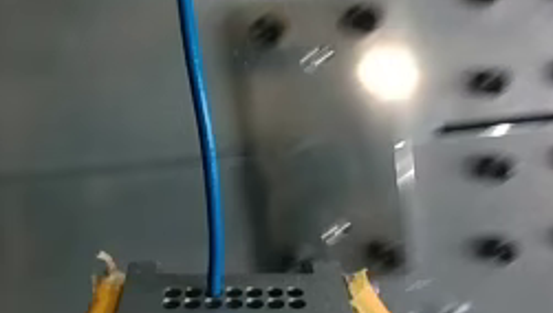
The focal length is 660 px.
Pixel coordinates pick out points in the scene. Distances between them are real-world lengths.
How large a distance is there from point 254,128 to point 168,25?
0.043 meters

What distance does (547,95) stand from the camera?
0.238m

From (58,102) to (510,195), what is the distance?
15.8 centimetres

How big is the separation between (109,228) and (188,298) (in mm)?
114

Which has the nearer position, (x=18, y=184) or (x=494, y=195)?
(x=18, y=184)

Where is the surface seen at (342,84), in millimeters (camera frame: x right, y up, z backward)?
(21, 23, -222)

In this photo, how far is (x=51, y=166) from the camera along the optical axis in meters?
0.215

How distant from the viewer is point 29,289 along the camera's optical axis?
0.723 ft

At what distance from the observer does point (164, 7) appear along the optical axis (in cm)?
21.4

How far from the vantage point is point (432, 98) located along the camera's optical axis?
0.231 m

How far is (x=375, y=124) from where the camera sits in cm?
22.7

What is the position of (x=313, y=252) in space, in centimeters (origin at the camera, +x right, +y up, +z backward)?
(1.3, -3.3, -22.9)

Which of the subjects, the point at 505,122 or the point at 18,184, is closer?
the point at 18,184

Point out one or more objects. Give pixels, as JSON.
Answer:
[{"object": "cable", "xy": [199, 111]}]

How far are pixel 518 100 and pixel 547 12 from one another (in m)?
0.030

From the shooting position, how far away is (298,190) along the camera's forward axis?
225 millimetres

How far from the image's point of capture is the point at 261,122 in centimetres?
22.0

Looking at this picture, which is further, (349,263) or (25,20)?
(349,263)
